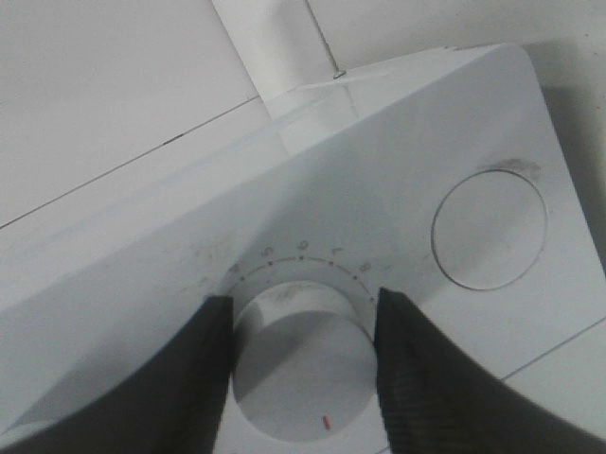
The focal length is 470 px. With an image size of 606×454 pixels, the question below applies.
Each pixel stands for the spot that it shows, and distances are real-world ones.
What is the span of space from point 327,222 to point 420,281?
3.3 centimetres

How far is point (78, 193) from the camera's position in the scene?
0.81m

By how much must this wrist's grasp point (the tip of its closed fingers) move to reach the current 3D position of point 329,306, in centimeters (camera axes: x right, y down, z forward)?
(0.6, -0.7, -0.6)

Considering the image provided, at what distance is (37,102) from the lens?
785 mm

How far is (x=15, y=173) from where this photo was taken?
0.78 metres

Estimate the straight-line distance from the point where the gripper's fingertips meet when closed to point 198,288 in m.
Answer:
0.03

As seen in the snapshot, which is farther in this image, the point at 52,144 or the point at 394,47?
the point at 52,144

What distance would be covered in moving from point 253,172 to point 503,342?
0.09 meters

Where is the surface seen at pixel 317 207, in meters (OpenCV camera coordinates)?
(0.004, 0.000, 0.126)

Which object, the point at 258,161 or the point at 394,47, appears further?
the point at 394,47

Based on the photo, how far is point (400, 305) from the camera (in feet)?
0.36

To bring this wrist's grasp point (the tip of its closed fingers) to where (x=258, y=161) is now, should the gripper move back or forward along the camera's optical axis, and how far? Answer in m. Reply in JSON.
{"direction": "forward", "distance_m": 0.023}

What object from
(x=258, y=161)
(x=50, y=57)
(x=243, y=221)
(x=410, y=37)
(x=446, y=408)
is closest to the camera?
(x=446, y=408)

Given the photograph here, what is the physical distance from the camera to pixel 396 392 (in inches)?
3.96

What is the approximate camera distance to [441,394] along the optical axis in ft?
0.24

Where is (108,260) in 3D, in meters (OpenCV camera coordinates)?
(-0.049, 0.013, 0.120)

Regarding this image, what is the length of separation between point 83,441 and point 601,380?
0.16m

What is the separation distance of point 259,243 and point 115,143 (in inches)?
30.56

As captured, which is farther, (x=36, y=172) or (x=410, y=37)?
(x=36, y=172)

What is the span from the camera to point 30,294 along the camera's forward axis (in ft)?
0.39

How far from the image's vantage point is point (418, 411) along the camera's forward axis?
0.09 meters

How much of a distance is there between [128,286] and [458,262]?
9.1 centimetres

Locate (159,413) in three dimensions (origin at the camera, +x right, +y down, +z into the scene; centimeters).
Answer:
(-2.1, 3.0, 6.9)

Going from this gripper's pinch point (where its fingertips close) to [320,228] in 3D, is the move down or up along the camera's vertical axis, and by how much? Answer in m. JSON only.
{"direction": "up", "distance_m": 0.026}

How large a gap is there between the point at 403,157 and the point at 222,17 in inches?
32.27

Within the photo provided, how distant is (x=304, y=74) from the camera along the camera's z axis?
47.6cm

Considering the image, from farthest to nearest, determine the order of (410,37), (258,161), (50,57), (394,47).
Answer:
(50,57)
(394,47)
(410,37)
(258,161)
